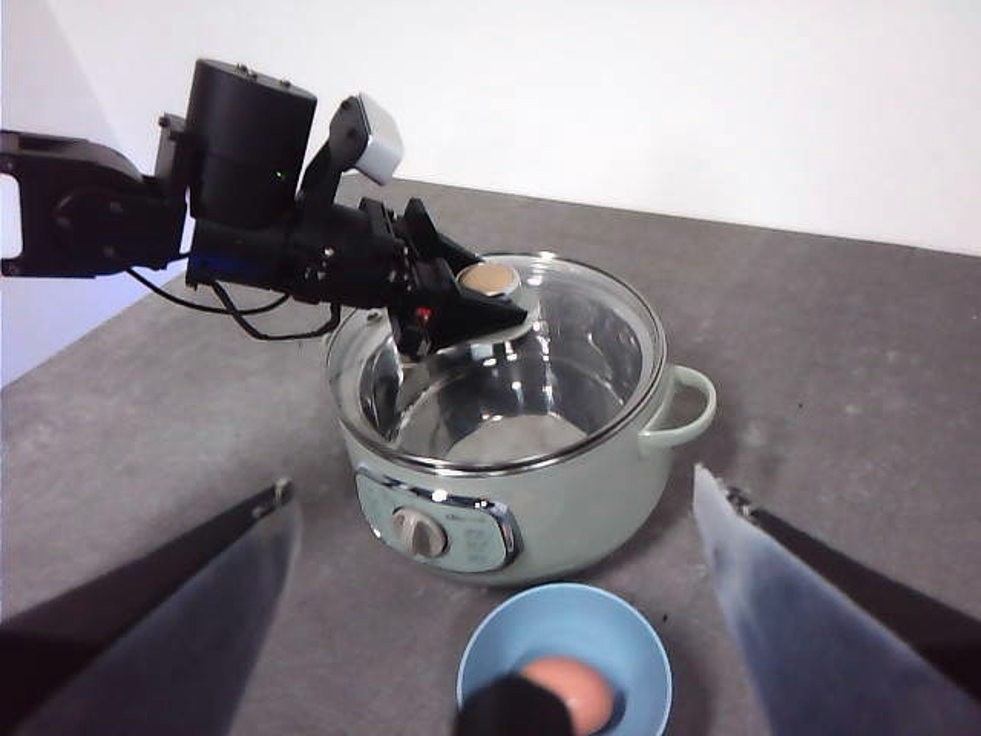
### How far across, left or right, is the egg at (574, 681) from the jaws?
0.04 metres right, more or less.

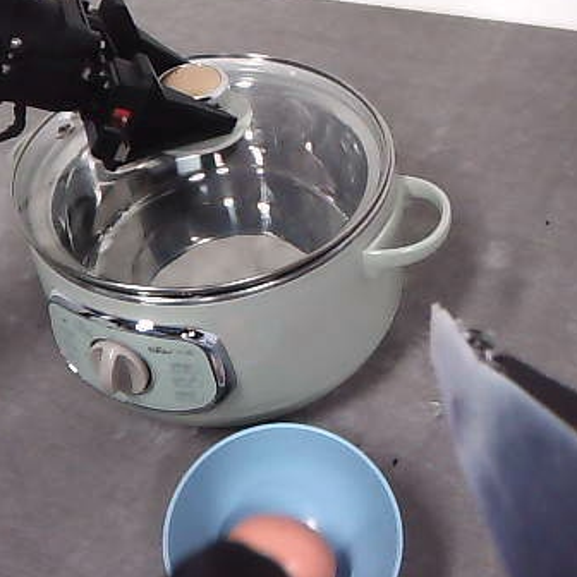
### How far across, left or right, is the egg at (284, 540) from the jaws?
0.04 metres right, more or less.

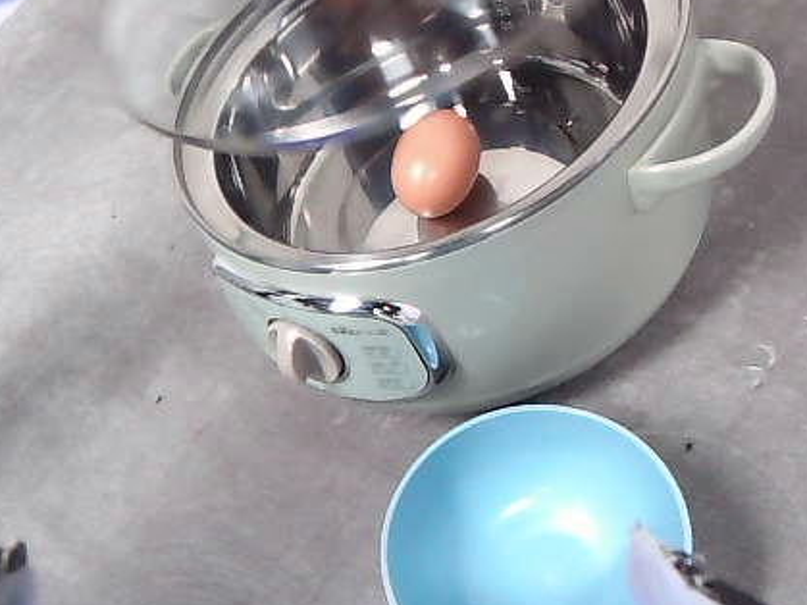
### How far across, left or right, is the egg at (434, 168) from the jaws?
0.05 metres right, more or less.

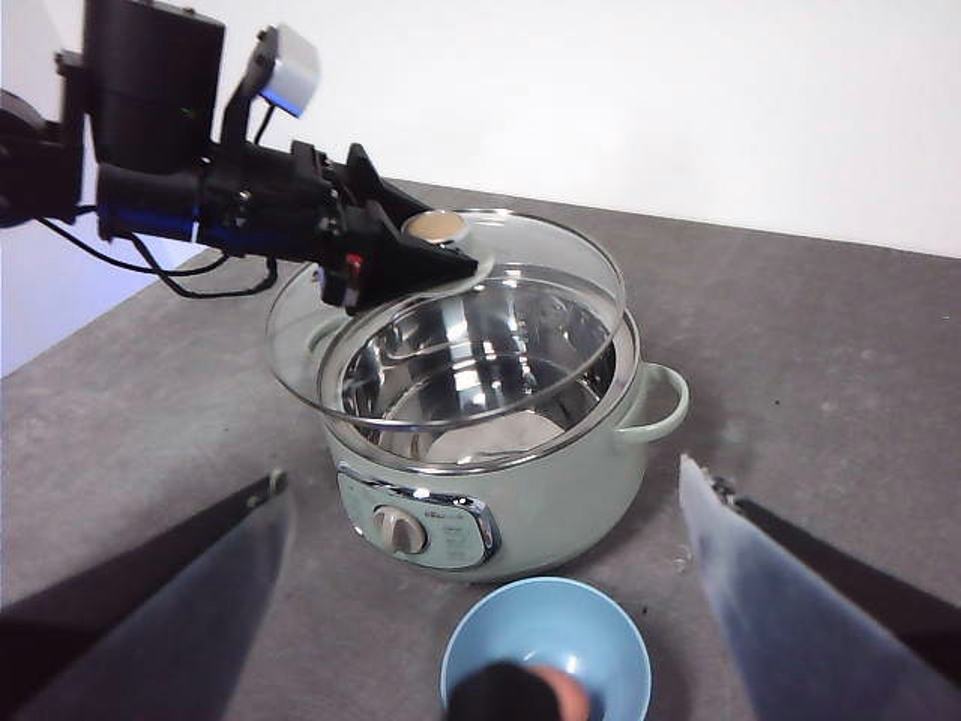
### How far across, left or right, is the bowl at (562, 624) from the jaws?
0.05 metres right, more or less.

